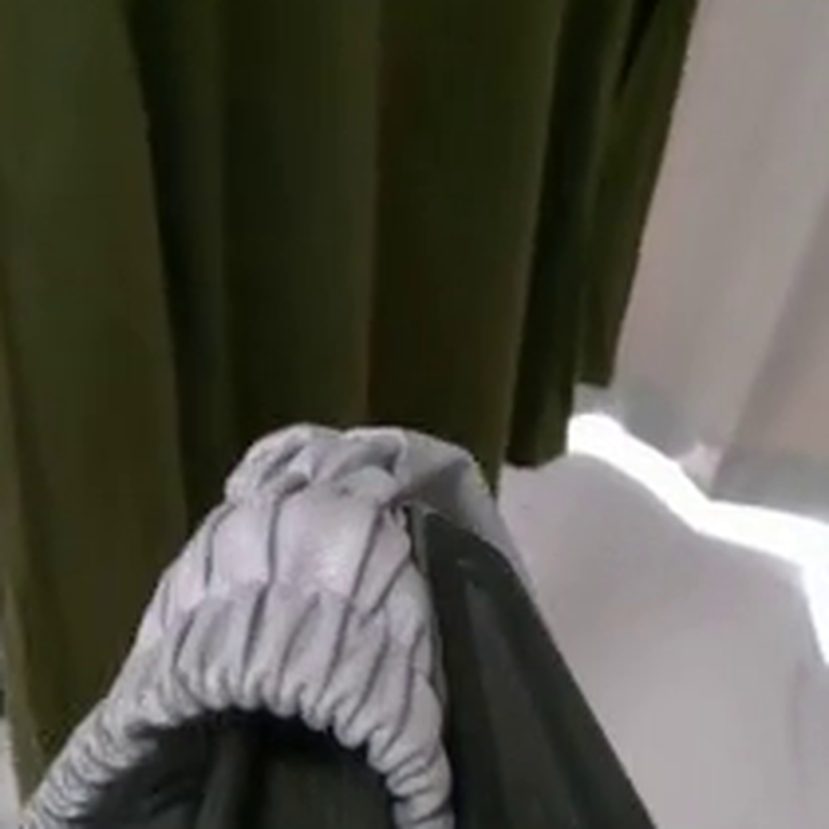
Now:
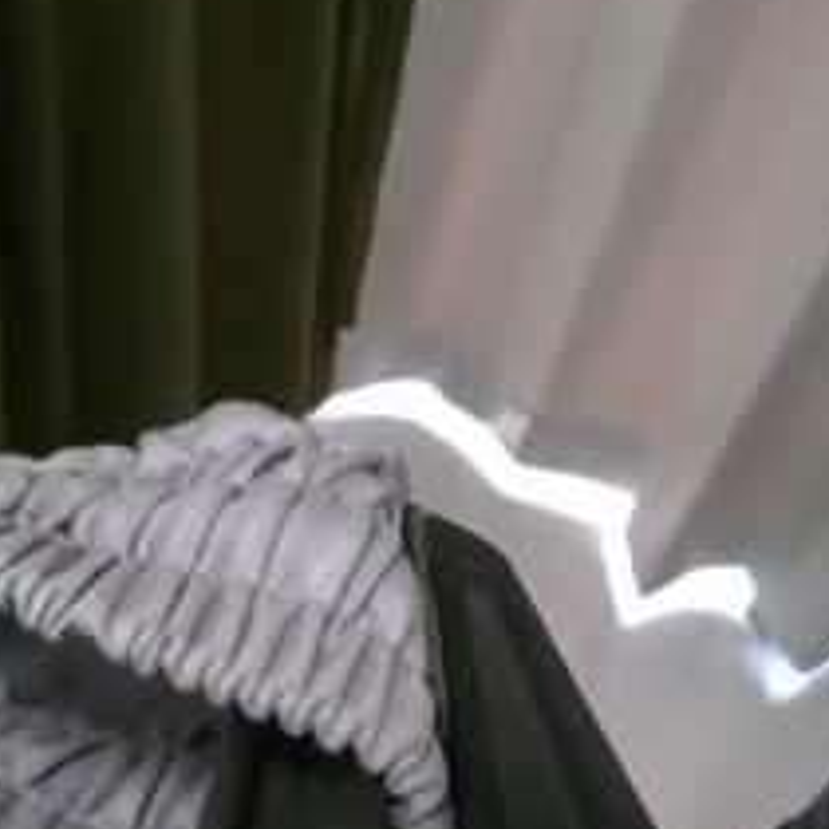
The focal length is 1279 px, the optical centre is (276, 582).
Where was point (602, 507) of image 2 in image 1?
[801, 541]
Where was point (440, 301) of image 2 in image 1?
[628, 332]
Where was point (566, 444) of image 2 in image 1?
[762, 476]
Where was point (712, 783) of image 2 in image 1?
out of view
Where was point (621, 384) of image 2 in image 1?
[825, 412]
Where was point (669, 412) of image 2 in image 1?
out of view
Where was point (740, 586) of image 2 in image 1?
out of view
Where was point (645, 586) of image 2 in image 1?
out of view
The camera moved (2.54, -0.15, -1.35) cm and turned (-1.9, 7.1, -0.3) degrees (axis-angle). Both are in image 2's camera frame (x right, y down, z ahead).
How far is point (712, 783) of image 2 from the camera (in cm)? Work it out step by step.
Same point in image 1: out of view, so can't triangulate
Estimated depth: about 117.2 cm
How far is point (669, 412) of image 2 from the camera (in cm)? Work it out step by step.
Same point in image 1: out of view, so can't triangulate
Estimated depth: about 120.9 cm
